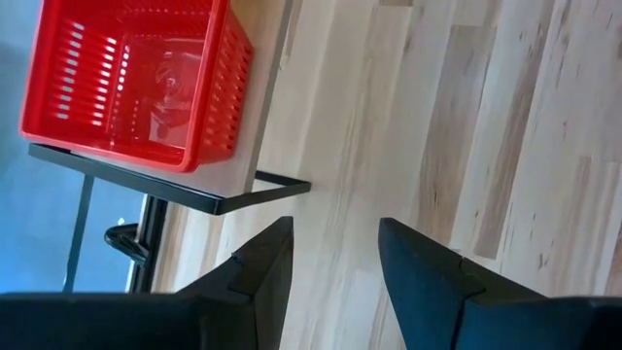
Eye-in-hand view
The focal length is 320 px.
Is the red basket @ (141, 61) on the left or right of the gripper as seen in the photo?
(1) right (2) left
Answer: (2)
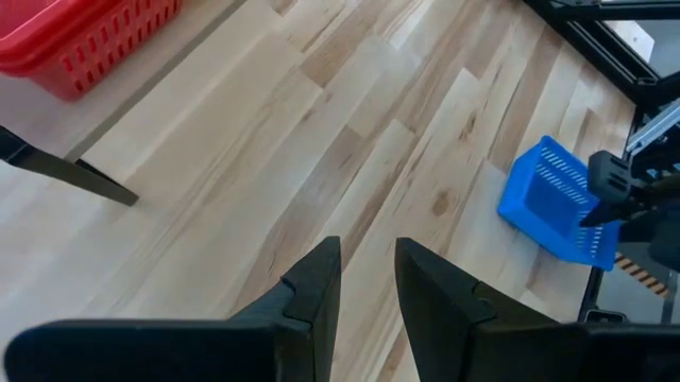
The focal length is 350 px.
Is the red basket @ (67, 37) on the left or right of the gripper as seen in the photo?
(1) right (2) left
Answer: (2)
